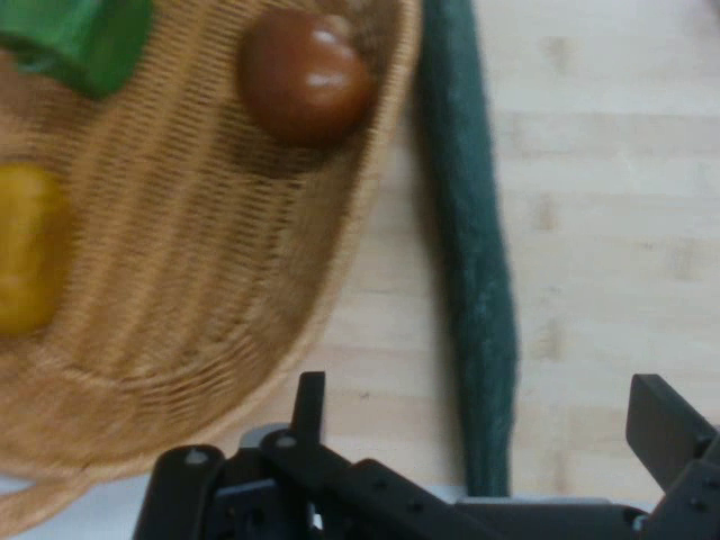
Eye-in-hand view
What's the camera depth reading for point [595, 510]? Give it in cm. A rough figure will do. 11
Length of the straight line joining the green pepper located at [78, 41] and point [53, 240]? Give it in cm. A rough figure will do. 10
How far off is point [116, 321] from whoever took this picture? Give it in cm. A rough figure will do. 38
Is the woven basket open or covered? Open
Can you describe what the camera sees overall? A woven basket on a light wooden surface holds a yellow item, a green item and a shiny reddish-brown round item. A long dark green cucumber-like object lies beside the basket. Black gripper fingers show at the bottom of the view.
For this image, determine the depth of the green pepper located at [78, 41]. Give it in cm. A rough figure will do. 35
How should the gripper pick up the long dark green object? Grip it gently across its narrow width.
